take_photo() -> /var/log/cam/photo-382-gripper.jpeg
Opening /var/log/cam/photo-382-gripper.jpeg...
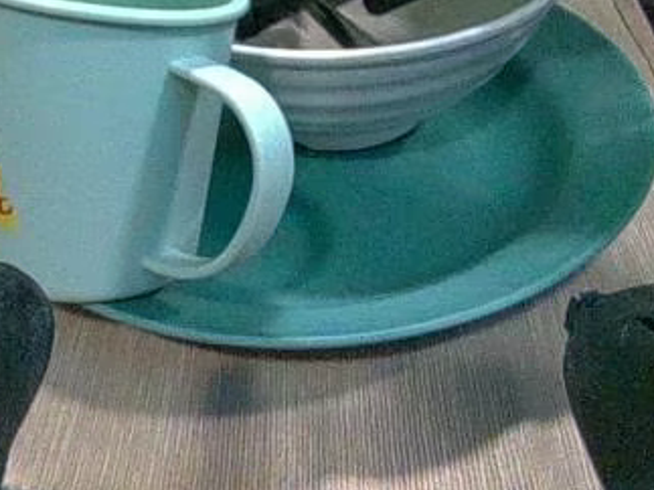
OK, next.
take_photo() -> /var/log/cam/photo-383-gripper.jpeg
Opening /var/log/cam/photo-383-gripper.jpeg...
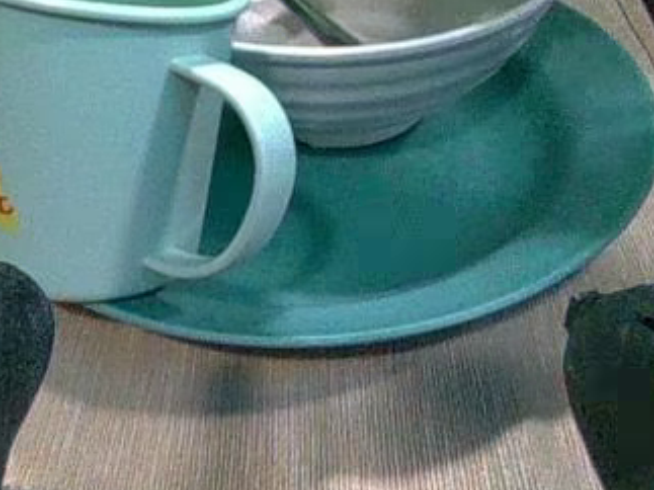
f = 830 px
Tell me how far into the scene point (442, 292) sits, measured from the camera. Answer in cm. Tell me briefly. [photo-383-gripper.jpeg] Looking through the camera, point (442, 292) is about 23.5 cm away.
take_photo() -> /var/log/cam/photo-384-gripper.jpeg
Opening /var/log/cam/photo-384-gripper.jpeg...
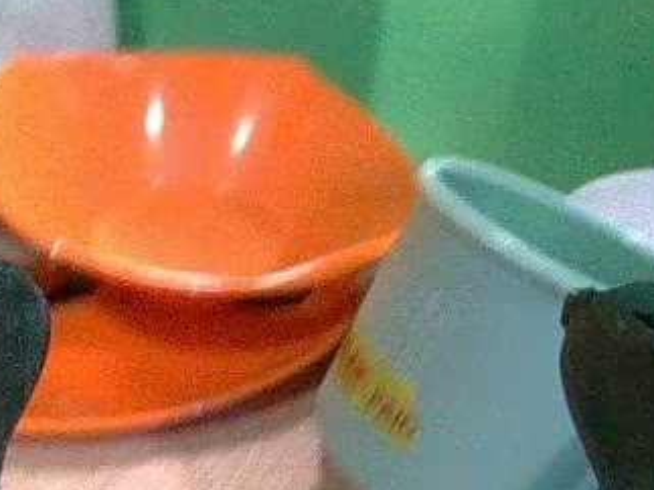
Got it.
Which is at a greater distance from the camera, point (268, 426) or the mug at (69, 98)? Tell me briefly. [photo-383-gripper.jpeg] Given point (268, 426) and the mug at (69, 98), the farther one from the lens is point (268, 426).
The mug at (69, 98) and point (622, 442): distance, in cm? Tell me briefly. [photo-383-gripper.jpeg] The straight-line distance between the mug at (69, 98) and point (622, 442) is 13.6 cm.
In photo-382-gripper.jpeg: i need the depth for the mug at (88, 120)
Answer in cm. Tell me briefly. The mug at (88, 120) appears at a camera distance of 18.5 cm.
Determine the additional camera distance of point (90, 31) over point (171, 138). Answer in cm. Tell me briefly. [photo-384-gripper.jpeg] Subtracting the depth of point (171, 138) from that of point (90, 31) gives 7.9 cm.
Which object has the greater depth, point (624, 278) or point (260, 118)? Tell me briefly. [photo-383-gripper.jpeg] Seen from the camera, of point (624, 278) and point (260, 118) the further one is point (624, 278).
